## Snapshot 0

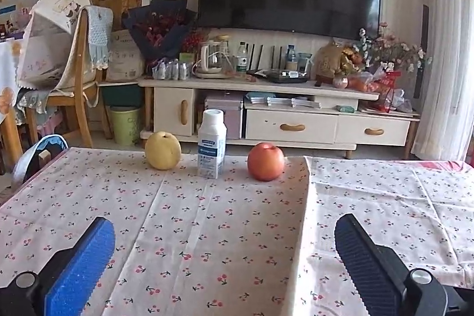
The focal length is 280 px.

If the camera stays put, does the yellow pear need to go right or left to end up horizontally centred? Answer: right
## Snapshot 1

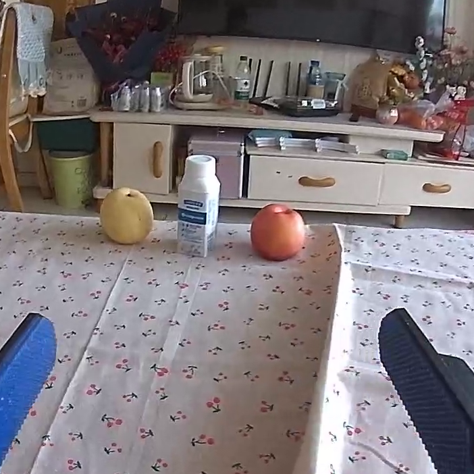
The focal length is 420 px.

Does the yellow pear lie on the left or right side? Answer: left
